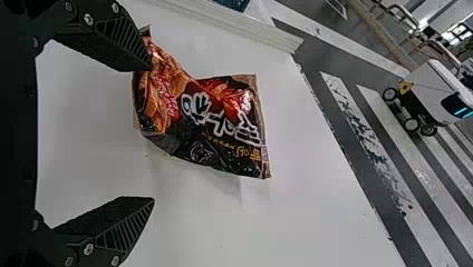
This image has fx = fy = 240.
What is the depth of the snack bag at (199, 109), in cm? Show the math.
Actual size ≈ 16.6 cm
Endpoints: (133, 80), (265, 138)
Size in the image = sqrt((265 - 133)^2 + (138 - 80)^2) = 144 px
Distance = focal length * actual size / size in the image = 240 * 16.6 / 144 = 27.7 cm
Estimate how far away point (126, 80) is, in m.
0.315
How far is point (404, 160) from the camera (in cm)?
253.6
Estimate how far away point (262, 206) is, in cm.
31.5
